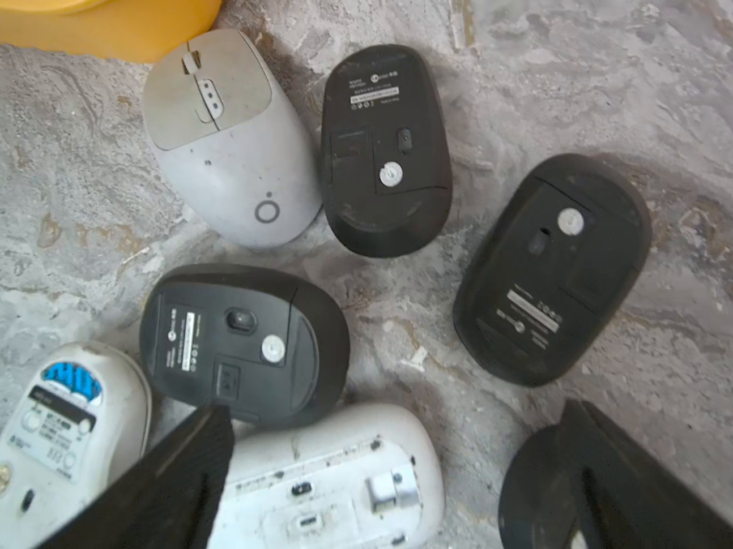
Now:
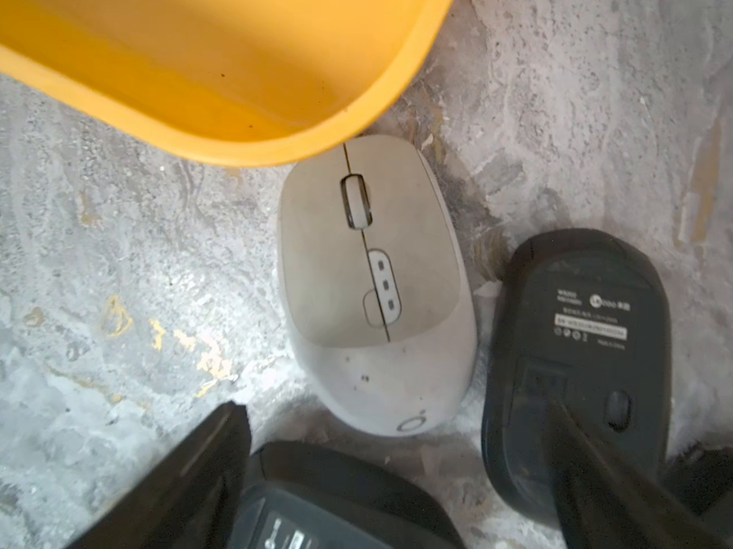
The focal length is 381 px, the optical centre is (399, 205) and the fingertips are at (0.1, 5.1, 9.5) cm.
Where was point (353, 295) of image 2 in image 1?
[188, 107]
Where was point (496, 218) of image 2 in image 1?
[319, 73]
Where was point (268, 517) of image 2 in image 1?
[167, 310]
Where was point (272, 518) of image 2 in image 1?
[170, 309]
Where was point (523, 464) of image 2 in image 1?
[346, 202]
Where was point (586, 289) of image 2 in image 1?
[366, 73]
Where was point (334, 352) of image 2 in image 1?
[181, 150]
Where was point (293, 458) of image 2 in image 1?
[187, 269]
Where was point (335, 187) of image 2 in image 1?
[178, 61]
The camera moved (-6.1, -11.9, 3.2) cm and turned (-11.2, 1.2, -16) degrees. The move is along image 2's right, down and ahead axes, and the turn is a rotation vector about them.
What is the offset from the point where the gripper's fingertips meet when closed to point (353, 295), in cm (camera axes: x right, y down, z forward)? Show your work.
Same point in image 1: (188, 107)
Lens distortion: small
Without the rotation = (188, 107) rotated by (11.2, -1.2, 16) degrees = (208, -42)
Disparity in y = -42 - 295 = -337 px
Pixels from centre = -42 - 205 = -247 px
Depth = (focal length · move down - pixels from centre · move ahead) / disparity = (381 · (-11.9) - (-247) · 3.2) / (-337) = (-4533.9 - (-790.4)) / (-337) = -3743.5 / (-337) = 11.1 cm
Right of the camera = (x - centre x) · depth / focal length = (353 - 399) · 11.1 / 381 = -1.3 cm
Down from the camera = (y - centre y) · depth / focal length = (295 - 205) · 11.1 / 381 = 2.6 cm
Offset = (right, down, depth) - fingertips = (-1.3, 2.6, 11.1) - (0.1, 5.1, 9.5) = (-1.4, -2.5, 1.6) cm
Between the fingers? no
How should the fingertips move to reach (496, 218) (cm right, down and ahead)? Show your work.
Same point in image 1: (319, 73)
Lens distortion: small
Without the rotation = (319, 73) rotated by (11.2, -1.2, 16) degrees = (357, -38)
Disparity in y = -38 - 218 = -256 px
Pixels from centre = -38 - 205 = -243 px
Depth = (focal length · move down - pixels from centre · move ahead) / disparity = (381 · (-11.9) - (-243) · 3.2) / (-256) = (-4533.9 - (-777.6)) / (-256) = -3756.3 / (-256) = 14.7 cm
Right of the camera = (x - centre x) · depth / focal length = (496 - 399) · 14.7 / 381 = 3.7 cm
Down from the camera = (y - centre y) · depth / focal length = (218 - 205) · 14.7 / 381 = 0.5 cm
Offset = (right, down, depth) - fingertips = (3.7, 0.5, 14.7) - (0.1, 5.1, 9.5) = (3.6, -4.6, 5.2) cm
Between the fingers? no
